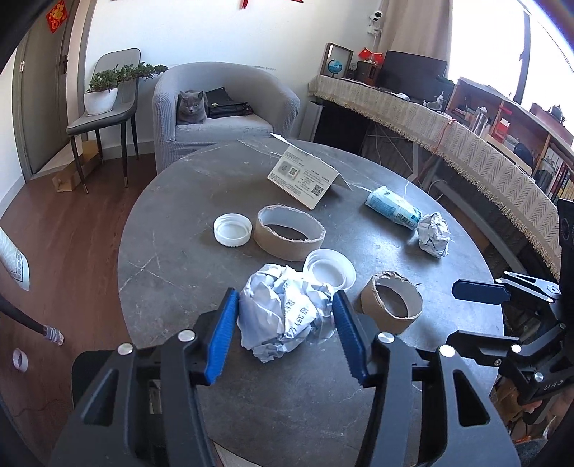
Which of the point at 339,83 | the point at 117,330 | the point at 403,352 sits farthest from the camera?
the point at 339,83

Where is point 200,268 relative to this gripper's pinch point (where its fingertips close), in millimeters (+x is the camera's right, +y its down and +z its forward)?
(-60, -13, 18)

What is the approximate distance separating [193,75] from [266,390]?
1453 mm

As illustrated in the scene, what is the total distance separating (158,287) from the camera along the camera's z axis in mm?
128

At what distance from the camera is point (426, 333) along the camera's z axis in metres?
0.140

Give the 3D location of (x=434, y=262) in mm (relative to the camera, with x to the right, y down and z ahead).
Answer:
(174, 28, 212)

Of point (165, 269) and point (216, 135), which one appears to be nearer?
point (165, 269)

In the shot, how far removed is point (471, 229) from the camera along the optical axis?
819 mm

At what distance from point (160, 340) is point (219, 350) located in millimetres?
55

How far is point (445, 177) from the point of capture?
91.0 centimetres

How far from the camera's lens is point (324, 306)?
4.49 inches

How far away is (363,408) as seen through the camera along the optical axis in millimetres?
95

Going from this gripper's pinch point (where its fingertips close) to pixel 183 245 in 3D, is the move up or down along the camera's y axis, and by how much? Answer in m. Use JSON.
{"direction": "up", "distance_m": 0.029}

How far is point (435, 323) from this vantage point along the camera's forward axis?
149 mm

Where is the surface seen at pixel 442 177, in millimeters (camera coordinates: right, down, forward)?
(841, -321, 929)

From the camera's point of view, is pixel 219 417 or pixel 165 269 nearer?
pixel 219 417

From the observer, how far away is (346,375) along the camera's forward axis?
0.111m

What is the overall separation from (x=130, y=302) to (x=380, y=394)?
14.5 centimetres

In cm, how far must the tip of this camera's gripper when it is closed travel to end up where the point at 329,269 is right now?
5.4

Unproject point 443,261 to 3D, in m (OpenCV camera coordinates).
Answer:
(0.195, 0.028, 0.218)

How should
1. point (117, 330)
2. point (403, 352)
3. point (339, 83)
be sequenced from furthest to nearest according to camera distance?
point (339, 83)
point (117, 330)
point (403, 352)

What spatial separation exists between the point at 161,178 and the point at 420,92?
1.506m

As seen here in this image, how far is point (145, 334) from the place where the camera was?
0.337 feet

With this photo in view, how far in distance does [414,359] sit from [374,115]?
1.227 meters

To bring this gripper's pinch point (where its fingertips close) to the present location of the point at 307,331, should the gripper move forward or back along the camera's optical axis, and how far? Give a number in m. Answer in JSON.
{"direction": "back", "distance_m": 0.028}

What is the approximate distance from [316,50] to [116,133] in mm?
1584

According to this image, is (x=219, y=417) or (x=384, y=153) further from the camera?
(x=384, y=153)
